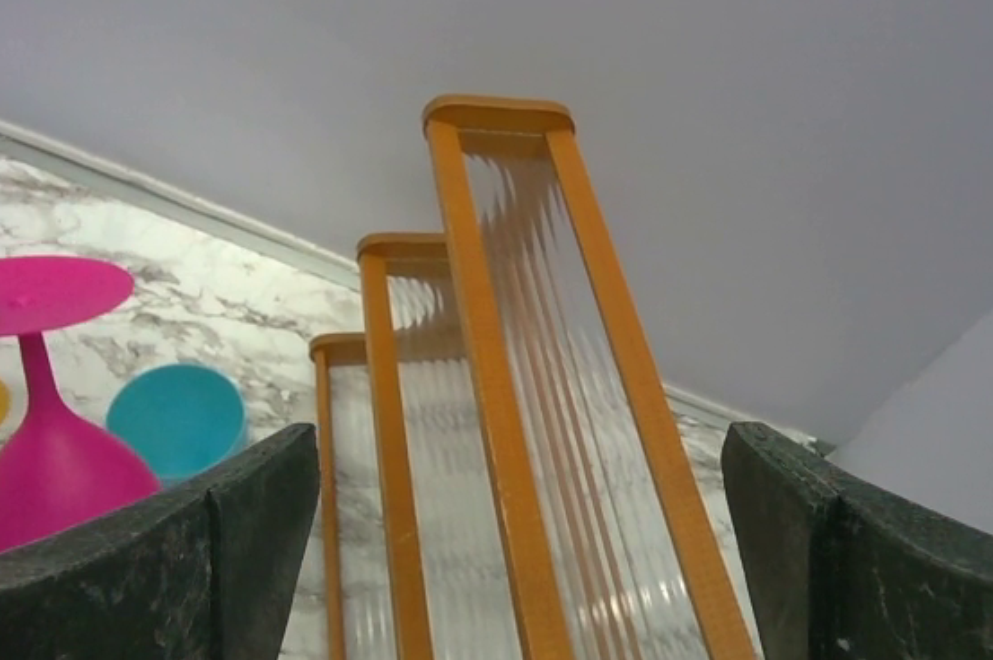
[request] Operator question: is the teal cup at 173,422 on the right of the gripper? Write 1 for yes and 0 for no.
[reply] 0
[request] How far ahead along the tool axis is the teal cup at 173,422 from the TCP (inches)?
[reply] roughly 7.8 inches
